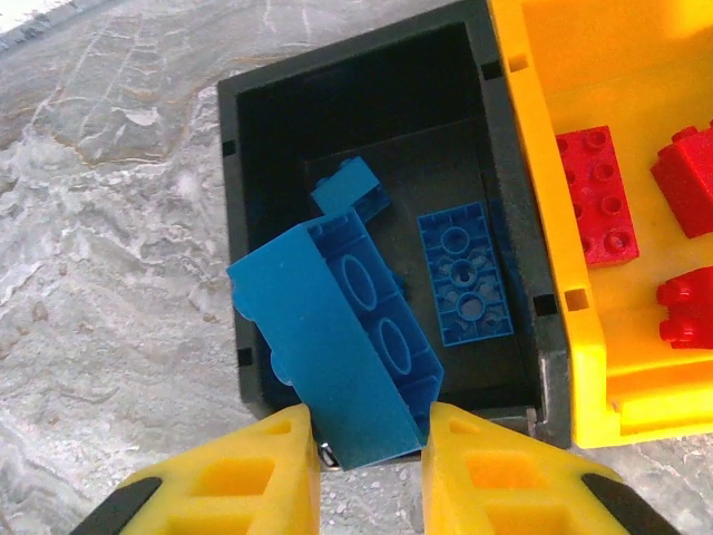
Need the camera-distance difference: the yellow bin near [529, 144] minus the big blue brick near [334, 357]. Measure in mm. ~69 millimetres
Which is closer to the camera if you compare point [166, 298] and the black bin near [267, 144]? the black bin near [267, 144]
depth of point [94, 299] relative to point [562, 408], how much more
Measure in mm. ~134 millimetres
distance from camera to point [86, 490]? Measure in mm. ~271 millimetres
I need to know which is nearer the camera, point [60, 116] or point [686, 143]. point [686, 143]
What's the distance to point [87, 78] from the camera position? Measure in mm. ~330 millimetres
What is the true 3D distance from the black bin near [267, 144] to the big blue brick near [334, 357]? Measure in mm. ~152 millimetres
